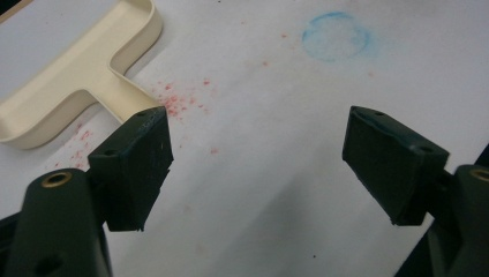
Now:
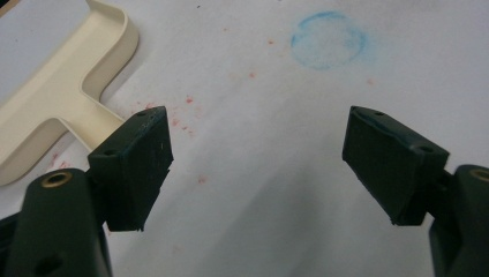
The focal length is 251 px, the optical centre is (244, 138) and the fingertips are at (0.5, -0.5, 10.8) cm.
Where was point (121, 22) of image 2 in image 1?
[148, 11]
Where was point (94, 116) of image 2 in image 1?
[121, 89]
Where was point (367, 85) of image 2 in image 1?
[368, 77]
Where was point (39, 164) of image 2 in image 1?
[65, 131]
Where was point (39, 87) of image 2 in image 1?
[69, 63]
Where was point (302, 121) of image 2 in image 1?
[308, 105]
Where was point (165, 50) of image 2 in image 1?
[186, 38]
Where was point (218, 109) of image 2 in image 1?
[232, 91]
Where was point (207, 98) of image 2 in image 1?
[222, 81]
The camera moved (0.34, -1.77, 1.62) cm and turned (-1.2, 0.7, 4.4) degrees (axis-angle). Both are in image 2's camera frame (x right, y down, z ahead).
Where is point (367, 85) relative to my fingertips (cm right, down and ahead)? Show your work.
In image 1: (368, 77)
Lens distortion: small
With the camera's turn undone = (368, 77) rotated by (1.2, -0.7, -4.4) degrees = (360, 63)
Disparity in y = 63 − 85 = -22 px
Pixels from centre = 63 − 138 = -75 px
Depth = (focal length × move down − pixels from centre × move ahead) / disparity = (251 × (-1.77) − (-75) × 1.62) / (-22) = (-444.27 − (-121.5)) / (-22) = -322.77 / (-22) = 14.7 cm
Right of the camera = (x − centre x) × depth / focal length = (367 − 244) × 14.7 / 251 = 7.2 cm
Down from the camera = (y − centre y) × depth / focal length = (85 − 138) × 14.7 / 251 = -3.1 cm
From the fingertips = (right, down, depth) − fingertips = (7.2, -3.1, 14.7) − (0.5, -0.5, 10.8) = (6.7, -2.6, 3.9) cm
Would closing now pinch that exact spot? no
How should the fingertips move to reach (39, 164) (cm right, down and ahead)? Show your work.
In image 1: (65, 131)
Lens distortion: small
With the camera's turn undone = (65, 131) rotated by (1.2, -0.7, -4.4) degrees = (60, 140)
Disparity in y = 140 − 164 = -24 px
Pixels from centre = 140 − 138 = 2 px
Depth = (focal length × move down − pixels from centre × move ahead) / disparity = (251 × (-1.77) − 2 × 1.62) / (-24) = (-444.27 − 3.24) / (-24) = -447.51 / (-24) = 18.6 cm
Right of the camera ≈ -15.4 cm
Down from the camera ≈ 1.9 cm
From the fingertips = (right, down, depth) − fingertips = (-15.4, 1.9, 18.6) − (0.5, -0.5, 10.8) = (-15.9, 2.4, 7.8) cm
Would closing now pinch that exact spot? no
